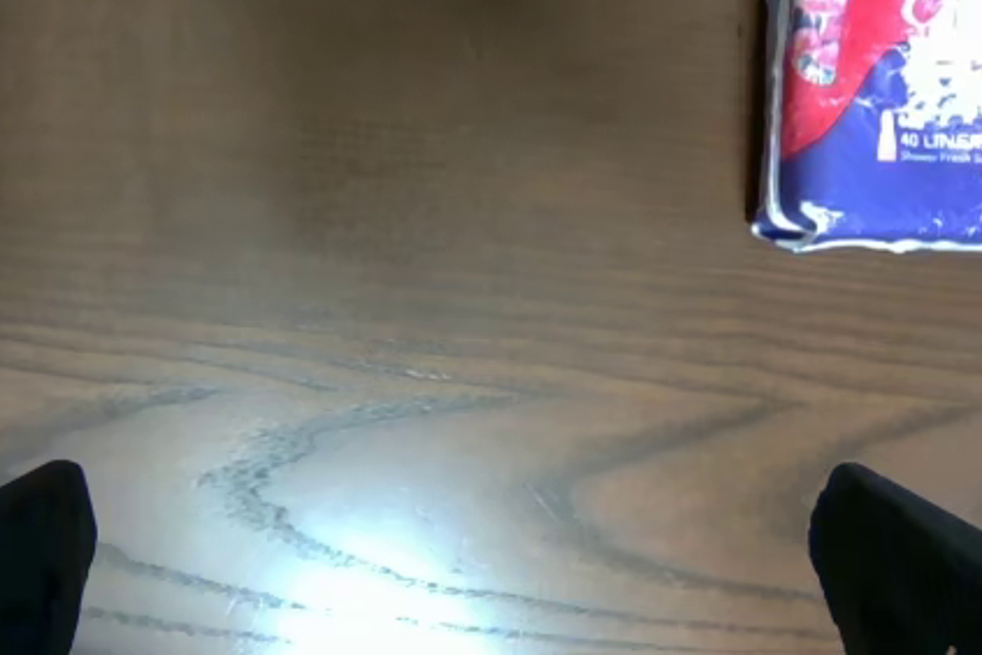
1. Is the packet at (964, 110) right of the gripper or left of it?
right
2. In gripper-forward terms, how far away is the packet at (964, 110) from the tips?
16.5 cm
